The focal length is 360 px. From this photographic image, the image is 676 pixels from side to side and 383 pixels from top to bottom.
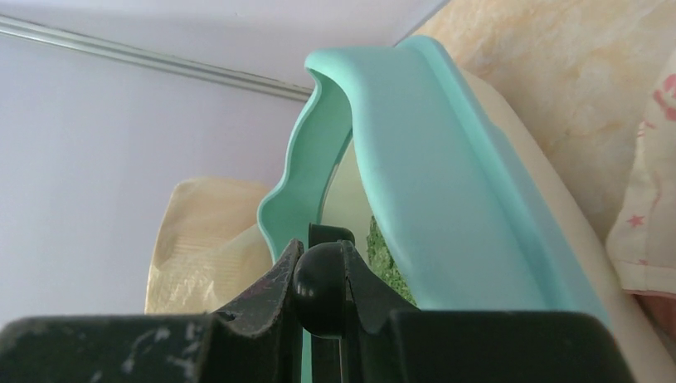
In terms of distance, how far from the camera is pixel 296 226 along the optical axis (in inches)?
18.96

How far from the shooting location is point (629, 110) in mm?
226

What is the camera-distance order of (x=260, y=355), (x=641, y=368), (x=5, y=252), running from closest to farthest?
(x=260, y=355), (x=641, y=368), (x=5, y=252)

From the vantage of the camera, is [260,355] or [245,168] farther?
[245,168]

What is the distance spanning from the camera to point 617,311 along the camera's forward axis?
170 millimetres

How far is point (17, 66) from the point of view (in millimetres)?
739

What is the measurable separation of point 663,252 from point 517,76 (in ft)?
0.654

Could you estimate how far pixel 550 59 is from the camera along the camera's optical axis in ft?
0.954

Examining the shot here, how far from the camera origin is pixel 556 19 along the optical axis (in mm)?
292

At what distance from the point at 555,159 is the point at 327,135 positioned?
0.234 metres

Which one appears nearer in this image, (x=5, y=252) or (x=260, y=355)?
(x=260, y=355)

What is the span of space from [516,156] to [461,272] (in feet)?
0.256

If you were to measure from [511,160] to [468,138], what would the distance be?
0.032 metres

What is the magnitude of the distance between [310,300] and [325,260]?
14mm

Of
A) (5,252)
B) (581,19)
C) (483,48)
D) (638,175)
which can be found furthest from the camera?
(5,252)

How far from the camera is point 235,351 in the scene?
44 millimetres

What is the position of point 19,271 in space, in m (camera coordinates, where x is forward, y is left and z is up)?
(0.722, 0.655, -0.164)

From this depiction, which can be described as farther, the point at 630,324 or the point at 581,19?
the point at 581,19

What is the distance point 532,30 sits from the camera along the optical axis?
12.30 inches

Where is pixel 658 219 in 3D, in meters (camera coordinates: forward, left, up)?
(0.180, -0.163, -0.014)

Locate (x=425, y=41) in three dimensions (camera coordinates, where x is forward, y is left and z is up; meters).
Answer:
(0.278, -0.068, 0.115)

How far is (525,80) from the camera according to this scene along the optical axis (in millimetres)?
312

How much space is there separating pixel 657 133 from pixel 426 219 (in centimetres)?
12.8
